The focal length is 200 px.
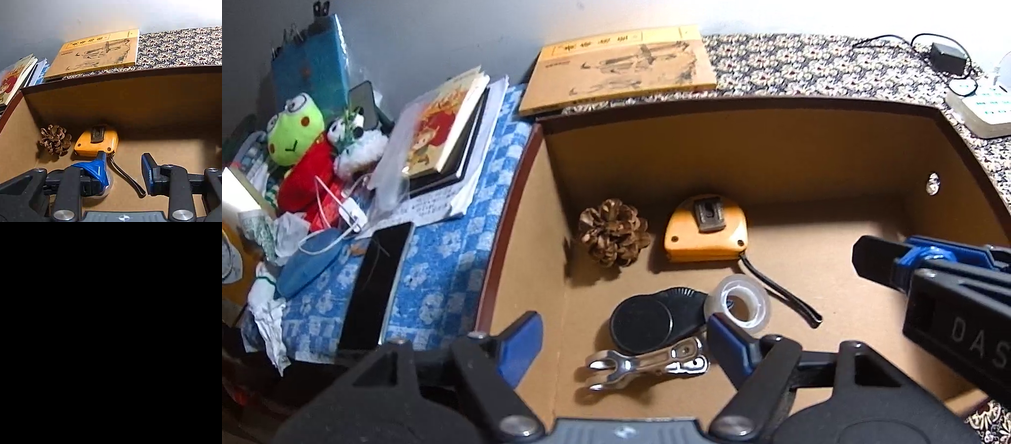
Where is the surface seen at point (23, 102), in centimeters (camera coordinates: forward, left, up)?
(30.3, 14.1, 1.3)

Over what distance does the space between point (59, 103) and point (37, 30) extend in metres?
0.433

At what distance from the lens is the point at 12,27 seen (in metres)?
0.605

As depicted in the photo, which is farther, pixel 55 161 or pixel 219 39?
pixel 219 39

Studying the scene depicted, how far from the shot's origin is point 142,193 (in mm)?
241

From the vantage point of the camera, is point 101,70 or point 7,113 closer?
point 7,113

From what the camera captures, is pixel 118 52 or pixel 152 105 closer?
pixel 152 105

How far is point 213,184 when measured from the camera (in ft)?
0.232

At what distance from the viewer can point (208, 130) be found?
276 millimetres

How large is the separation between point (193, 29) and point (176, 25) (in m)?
0.049

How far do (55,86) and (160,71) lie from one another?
0.145 metres

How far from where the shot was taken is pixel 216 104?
9.93 inches

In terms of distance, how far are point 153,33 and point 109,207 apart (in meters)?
0.484

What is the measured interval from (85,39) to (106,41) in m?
0.088

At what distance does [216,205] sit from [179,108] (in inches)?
8.72

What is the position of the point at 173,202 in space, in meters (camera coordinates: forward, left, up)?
(0.063, -0.021, -0.032)

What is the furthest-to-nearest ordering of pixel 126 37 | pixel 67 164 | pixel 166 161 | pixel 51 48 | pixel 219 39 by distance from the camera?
pixel 51 48
pixel 126 37
pixel 219 39
pixel 67 164
pixel 166 161

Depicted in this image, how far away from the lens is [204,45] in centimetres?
44.2

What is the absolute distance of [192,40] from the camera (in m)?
0.470

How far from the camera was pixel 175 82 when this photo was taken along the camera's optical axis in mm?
243

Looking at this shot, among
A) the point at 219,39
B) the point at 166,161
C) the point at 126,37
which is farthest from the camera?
the point at 126,37

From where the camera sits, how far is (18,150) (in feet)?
0.944

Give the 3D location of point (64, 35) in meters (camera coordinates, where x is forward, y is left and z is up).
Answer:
(0.610, 0.153, 0.242)
